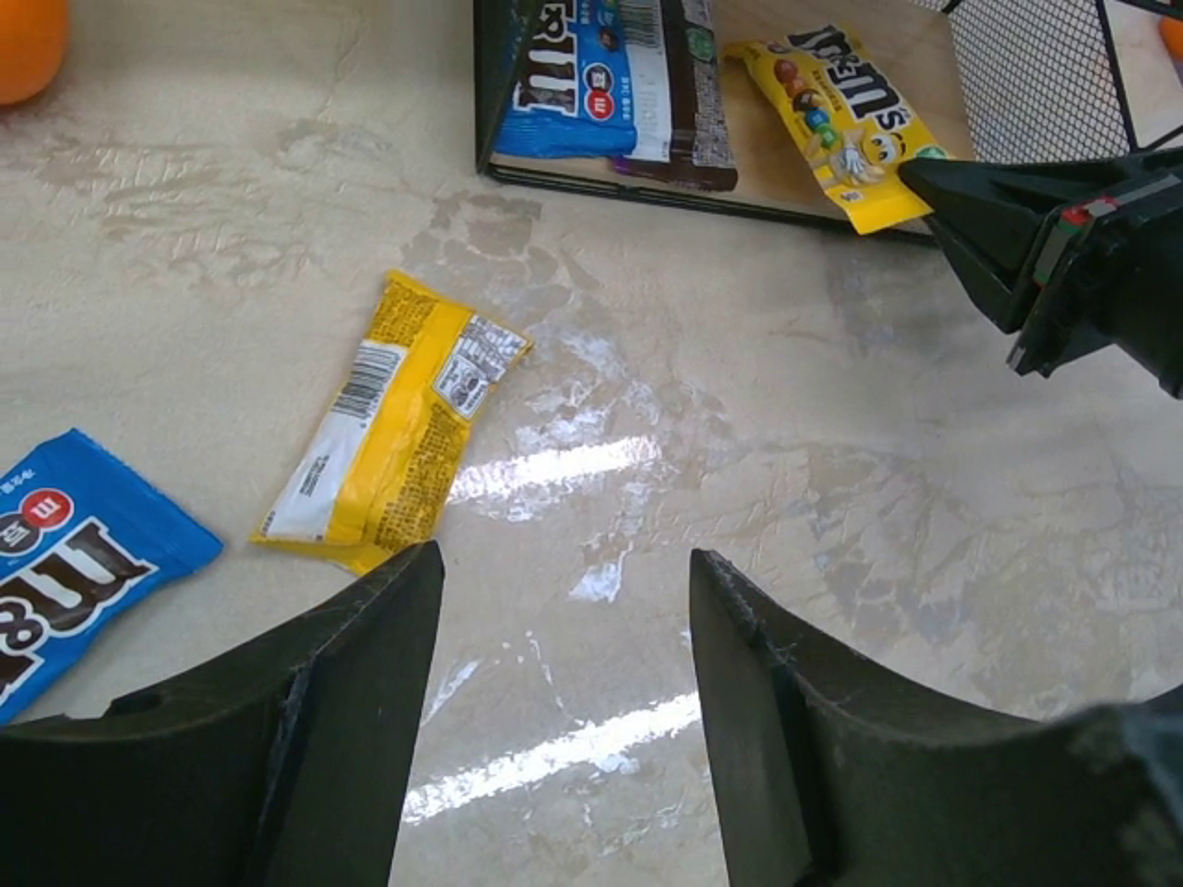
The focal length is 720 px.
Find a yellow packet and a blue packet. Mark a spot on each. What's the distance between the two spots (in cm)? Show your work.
Yellow packet: at (363, 498), depth ≈ 24.8 cm
Blue packet: at (93, 540), depth ≈ 22.8 cm
Offset in the image plane ≈ 8.1 cm
Depth offset = 24.8 - 22.8 = 2.0 cm
Distance = √(offset in the image plane² + depth offset²) = √(8.1² + 2.0²) = 8.3 cm
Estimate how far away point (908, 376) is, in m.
0.38
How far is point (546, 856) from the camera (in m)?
0.27
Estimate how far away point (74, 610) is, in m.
0.21
